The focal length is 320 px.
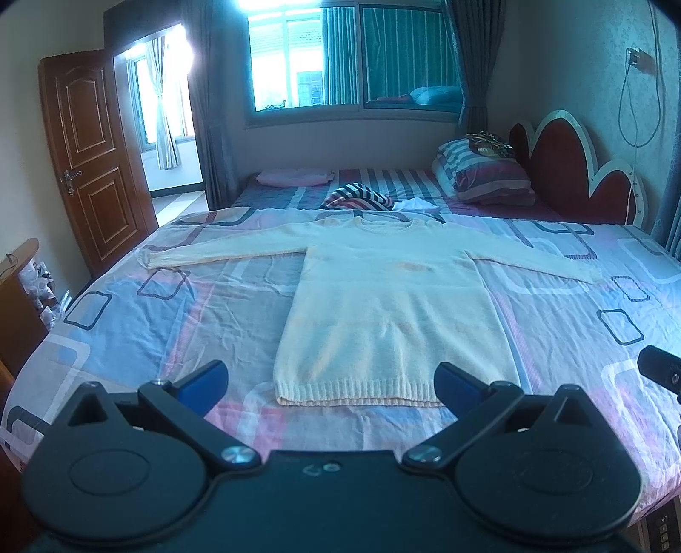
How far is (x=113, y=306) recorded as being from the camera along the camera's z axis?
50.2cm

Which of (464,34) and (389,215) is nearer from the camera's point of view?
(389,215)

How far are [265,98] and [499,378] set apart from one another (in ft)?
7.858

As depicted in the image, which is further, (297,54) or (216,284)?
(297,54)

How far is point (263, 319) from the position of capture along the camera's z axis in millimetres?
494

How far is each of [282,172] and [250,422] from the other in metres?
1.954

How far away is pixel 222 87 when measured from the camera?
1.768 m

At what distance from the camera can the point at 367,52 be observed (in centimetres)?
178.4

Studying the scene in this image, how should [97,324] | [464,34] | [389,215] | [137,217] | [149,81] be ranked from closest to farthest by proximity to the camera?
[97,324] < [389,215] < [464,34] < [137,217] < [149,81]

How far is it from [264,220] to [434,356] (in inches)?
22.60

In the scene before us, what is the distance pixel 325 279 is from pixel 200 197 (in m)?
3.058

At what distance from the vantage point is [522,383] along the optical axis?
14.54 inches

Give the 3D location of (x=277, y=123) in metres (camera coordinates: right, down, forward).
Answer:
(-0.395, -1.138, 1.964)

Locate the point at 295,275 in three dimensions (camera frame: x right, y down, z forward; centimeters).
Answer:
(-7.3, -2.5, 60.1)

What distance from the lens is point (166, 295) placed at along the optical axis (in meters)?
0.542

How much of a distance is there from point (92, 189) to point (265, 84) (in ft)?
5.063

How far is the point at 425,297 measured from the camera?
533 millimetres

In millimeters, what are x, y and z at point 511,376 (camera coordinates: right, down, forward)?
(247, 123, 380)

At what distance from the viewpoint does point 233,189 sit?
209.6 centimetres

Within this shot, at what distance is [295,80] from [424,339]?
2.274m

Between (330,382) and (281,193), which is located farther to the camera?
(281,193)

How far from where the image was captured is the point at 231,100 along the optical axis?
1.848m

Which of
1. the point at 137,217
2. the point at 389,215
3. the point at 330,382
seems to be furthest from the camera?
the point at 137,217
